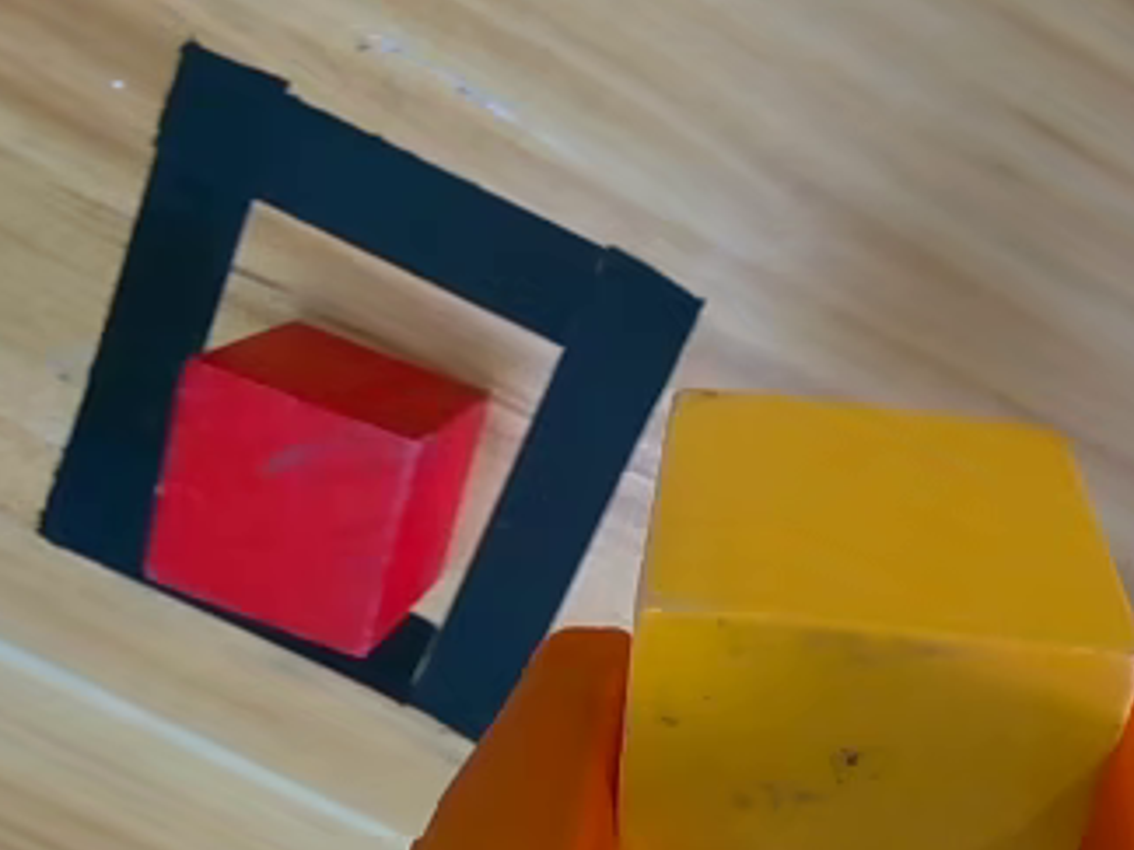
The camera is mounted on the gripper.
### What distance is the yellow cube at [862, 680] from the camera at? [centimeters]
around 12.0cm

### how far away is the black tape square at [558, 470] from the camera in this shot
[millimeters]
around 260mm

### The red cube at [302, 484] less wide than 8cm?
yes

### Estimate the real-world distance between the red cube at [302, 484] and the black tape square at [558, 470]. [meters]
around 0.053m

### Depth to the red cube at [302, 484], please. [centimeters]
around 22.1cm

